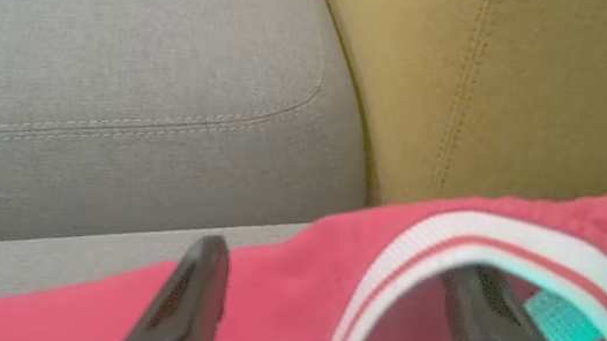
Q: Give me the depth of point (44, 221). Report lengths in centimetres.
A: 38.1 centimetres
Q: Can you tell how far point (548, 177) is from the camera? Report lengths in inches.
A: 14.6 inches
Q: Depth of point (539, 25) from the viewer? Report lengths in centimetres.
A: 30.3 centimetres
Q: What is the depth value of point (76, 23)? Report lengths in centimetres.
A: 41.8 centimetres
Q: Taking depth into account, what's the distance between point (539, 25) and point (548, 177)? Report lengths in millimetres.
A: 112 millimetres
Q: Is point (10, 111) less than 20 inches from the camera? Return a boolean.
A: True
